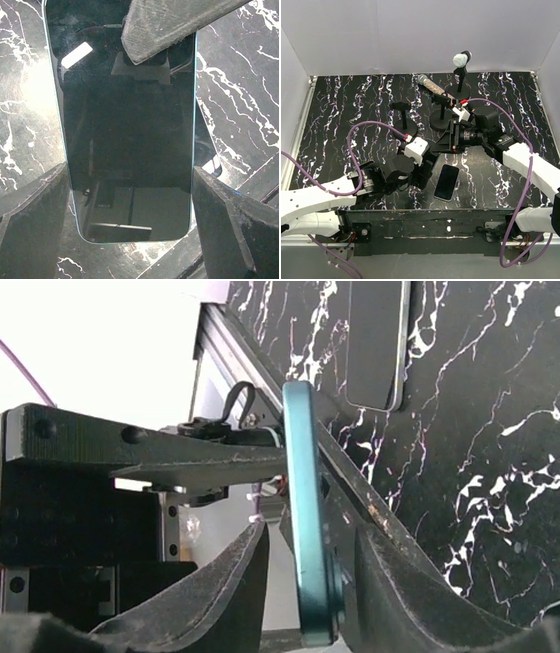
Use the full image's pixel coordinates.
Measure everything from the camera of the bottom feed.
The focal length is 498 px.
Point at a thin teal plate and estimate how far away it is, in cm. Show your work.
Position in the image: (303, 473)
Edges: (299, 382), (324, 645)
Size in the image = sqrt((324 - 299)**2 + (645 - 382)**2) = 264 px
True size ~ 6.7 cm
Distance from the camera = focal length * true size / size in the image = 498 * 6.7 / 264 = 12.6 cm
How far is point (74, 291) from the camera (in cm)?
66.2
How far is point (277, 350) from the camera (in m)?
0.58
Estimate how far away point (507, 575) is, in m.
0.32
